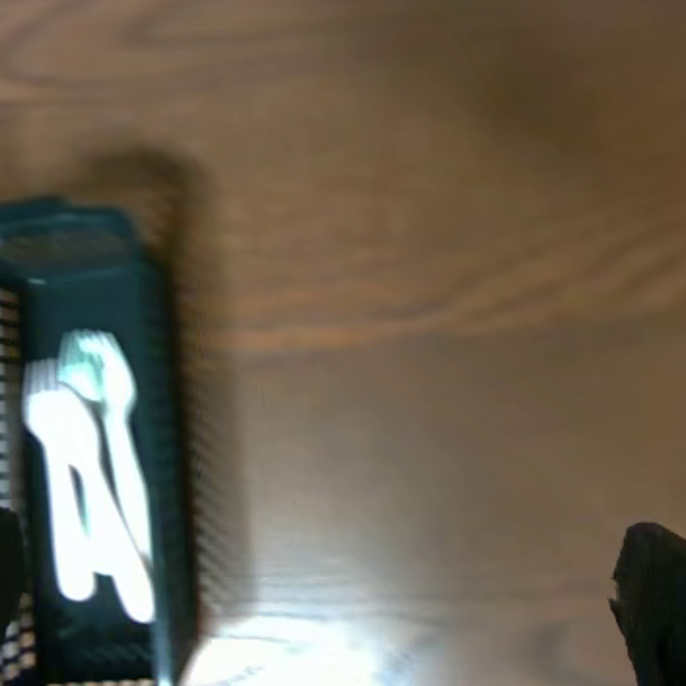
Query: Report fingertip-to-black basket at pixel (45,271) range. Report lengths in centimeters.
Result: 38.1 centimetres
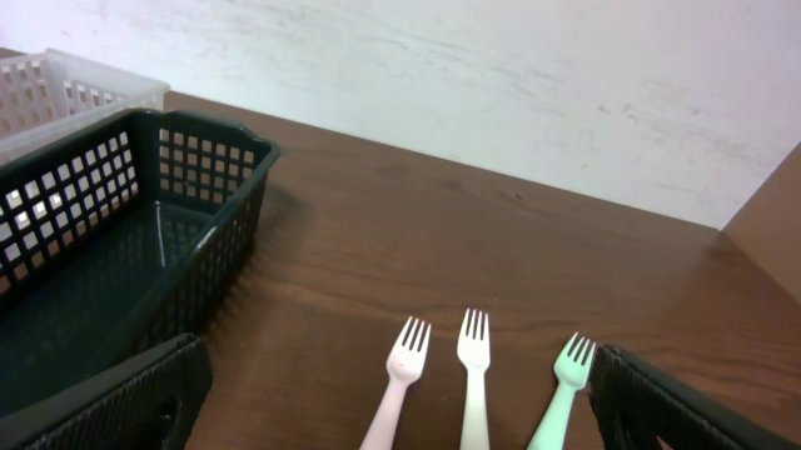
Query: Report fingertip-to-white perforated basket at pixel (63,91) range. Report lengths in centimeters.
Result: 44.1 centimetres
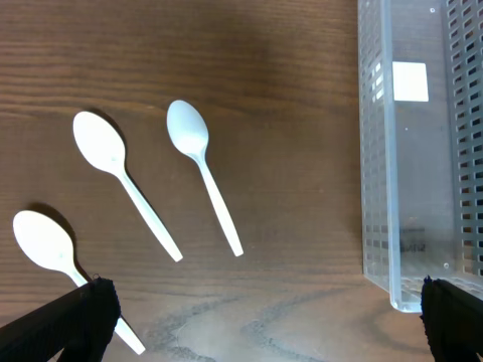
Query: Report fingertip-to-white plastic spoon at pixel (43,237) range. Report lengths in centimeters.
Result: 28.5 centimetres
